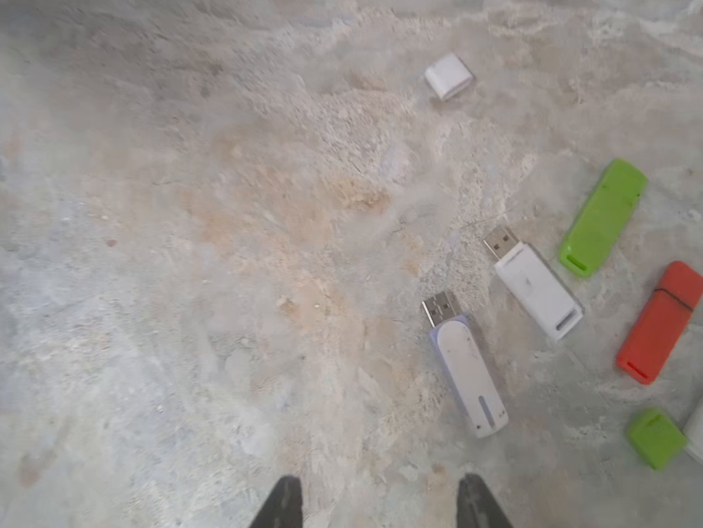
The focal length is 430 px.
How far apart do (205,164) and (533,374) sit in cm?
18.5

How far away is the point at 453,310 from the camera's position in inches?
7.95

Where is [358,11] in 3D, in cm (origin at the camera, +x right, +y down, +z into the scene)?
(0.4, -12.9, 23.1)

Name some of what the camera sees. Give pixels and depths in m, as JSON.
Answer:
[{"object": "red drive", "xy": [661, 322], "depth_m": 0.192}, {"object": "green drive", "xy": [602, 215], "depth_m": 0.200}, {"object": "loose green cap", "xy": [656, 438], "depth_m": 0.184}, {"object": "stone table", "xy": [50, 240], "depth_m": 0.214}, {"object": "loose white cap", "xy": [447, 76], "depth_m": 0.216}, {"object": "white drive", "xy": [534, 288], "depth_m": 0.195}]

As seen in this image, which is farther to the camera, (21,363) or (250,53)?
(250,53)

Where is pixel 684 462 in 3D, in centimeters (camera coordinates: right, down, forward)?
(15.2, 8.4, 18.8)

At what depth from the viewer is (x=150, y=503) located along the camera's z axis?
192mm

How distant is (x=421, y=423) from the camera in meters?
0.194

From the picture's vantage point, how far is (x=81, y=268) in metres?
0.211

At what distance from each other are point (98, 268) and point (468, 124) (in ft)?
0.634

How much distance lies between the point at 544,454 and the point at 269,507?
0.151 metres

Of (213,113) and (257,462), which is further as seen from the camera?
(213,113)

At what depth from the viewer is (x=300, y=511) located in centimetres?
9.3

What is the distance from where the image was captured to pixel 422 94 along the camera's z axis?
22.2cm

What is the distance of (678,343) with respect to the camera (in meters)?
0.197

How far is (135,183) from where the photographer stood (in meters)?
0.218

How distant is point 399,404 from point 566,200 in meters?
0.125
